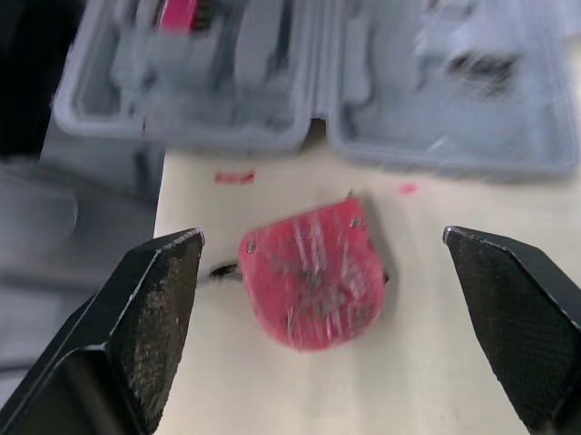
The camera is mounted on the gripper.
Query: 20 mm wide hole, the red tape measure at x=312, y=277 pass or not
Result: Nope.
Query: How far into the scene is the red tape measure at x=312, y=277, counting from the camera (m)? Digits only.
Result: 0.151
